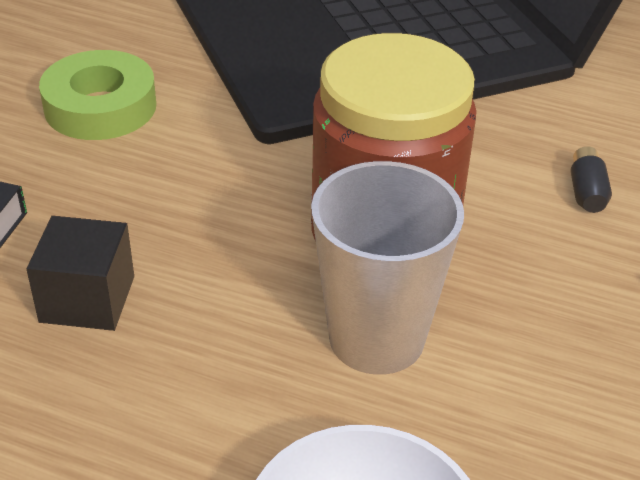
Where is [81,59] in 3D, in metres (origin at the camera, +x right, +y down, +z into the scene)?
(-0.146, -0.111, 0.654)

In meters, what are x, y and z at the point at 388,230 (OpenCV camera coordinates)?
(0.032, -0.004, 0.502)

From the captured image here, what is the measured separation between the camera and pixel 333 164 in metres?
0.506

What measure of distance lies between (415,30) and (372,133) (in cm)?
23.6

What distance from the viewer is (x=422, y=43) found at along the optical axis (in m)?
0.520

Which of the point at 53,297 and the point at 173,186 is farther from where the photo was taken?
the point at 173,186

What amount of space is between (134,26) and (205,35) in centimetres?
5.9

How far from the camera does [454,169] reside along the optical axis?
1.660 feet

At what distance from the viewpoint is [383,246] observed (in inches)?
19.97

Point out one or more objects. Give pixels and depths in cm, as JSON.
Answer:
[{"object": "cup", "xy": [382, 288], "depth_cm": 44.9}]

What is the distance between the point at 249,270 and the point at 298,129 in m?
0.113

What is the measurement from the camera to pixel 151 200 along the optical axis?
58.7 cm

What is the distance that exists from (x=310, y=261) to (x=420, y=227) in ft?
0.267

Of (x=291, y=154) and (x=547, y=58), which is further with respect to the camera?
(x=547, y=58)

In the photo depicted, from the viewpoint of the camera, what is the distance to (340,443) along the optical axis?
17.32 inches

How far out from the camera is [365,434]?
44.0cm

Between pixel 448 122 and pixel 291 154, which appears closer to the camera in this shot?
pixel 448 122

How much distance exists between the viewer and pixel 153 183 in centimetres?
59.8
